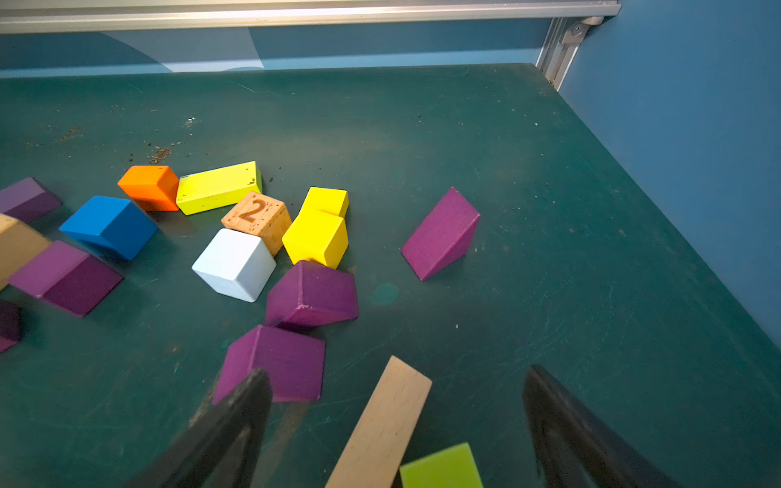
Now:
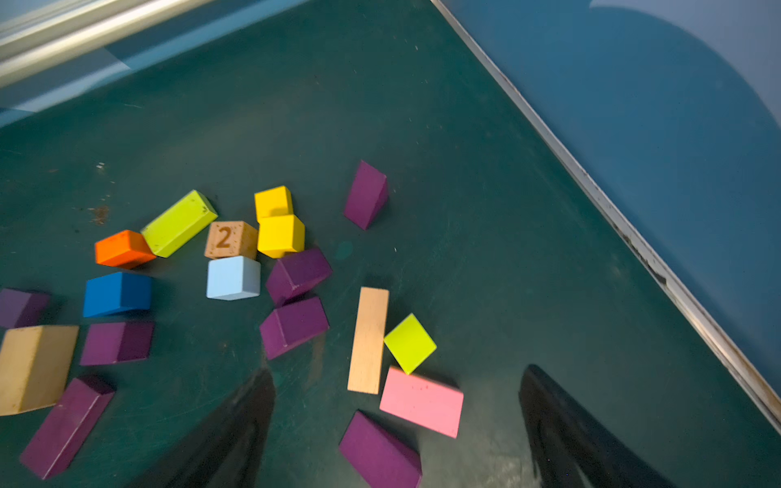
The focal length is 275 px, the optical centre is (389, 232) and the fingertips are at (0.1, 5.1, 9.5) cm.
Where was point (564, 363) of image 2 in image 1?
out of view
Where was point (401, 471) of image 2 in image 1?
out of view
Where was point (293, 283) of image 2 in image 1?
[301, 300]
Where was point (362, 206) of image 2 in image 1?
[430, 246]
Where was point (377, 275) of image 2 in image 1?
[418, 351]
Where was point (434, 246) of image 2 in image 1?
[518, 349]
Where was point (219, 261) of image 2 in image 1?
[231, 232]
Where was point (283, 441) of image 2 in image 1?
out of view
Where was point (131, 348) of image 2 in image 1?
[73, 293]
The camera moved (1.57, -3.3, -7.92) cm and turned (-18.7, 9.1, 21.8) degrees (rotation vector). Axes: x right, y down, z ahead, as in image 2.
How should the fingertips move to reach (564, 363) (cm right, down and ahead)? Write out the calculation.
Same point in image 1: out of view, so can't triangulate
Depth by eye ~ 23.0 cm
Right of the camera ~ 14.6 cm
Down from the camera ~ 10.3 cm
From the fingertips = (right, down, depth) - fingertips = (14.6, 10.3, 23.0) - (0.1, 5.1, 9.5) = (14.5, 5.2, 13.5) cm
Between the fingers? no
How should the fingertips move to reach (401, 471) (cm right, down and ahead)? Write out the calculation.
Same point in image 1: out of view, so can't triangulate
Depth by eye ~ 19.2 cm
Right of the camera ~ 0.8 cm
Down from the camera ~ 15.6 cm
From the fingertips = (right, down, depth) - fingertips = (0.8, 15.6, 19.2) - (0.1, 5.1, 9.5) = (0.7, 10.5, 9.7) cm
Between the fingers? no
